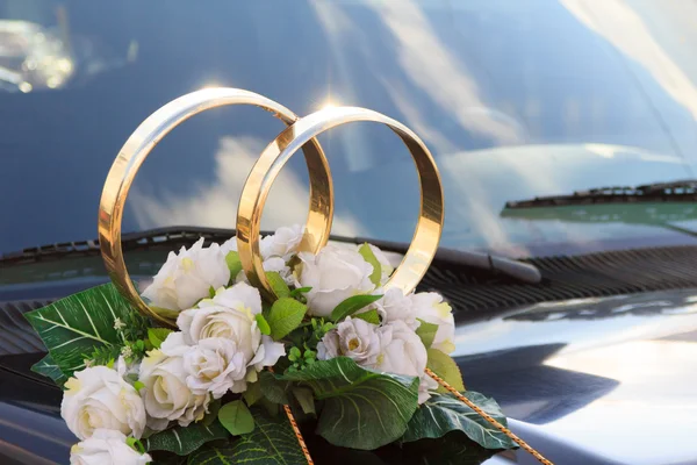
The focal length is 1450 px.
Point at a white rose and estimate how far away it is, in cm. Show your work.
Location: (234, 328)
Edge pixels: (202, 301), (274, 364)
Span in the image = √((274 - 202)² + (364 - 301)²) = 96 px
True span ≈ 8.6 cm
Depth = focal length × true span / span in the image = 1450 × 8.6 / 96 = 129.9 cm
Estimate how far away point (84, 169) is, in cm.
187.1
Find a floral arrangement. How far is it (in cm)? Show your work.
Location: (264, 363)
Edge pixels: (34, 366), (494, 401)
Span in the image = √((494 - 34)² + (401 - 366)²) = 461 px
True span ≈ 42.2 cm
Depth = focal length × true span / span in the image = 1450 × 42.2 / 461 = 132.7 cm
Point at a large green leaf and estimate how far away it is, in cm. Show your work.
Location: (359, 402)
Edge pixels: (284, 376), (408, 420)
Span in the image = √((408 - 284)² + (420 - 376)²) = 132 px
True span ≈ 11.9 cm
Depth = focal length × true span / span in the image = 1450 × 11.9 / 132 = 130.7 cm
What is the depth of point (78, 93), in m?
1.917
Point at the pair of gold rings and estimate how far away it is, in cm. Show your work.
Location: (261, 186)
Edge pixels: (106, 184), (440, 188)
Span in the image = √((440 - 106)² + (188 - 184)²) = 334 px
True span ≈ 31.4 cm
Depth = focal length × true span / span in the image = 1450 × 31.4 / 334 = 136.3 cm
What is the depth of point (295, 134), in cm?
136.3
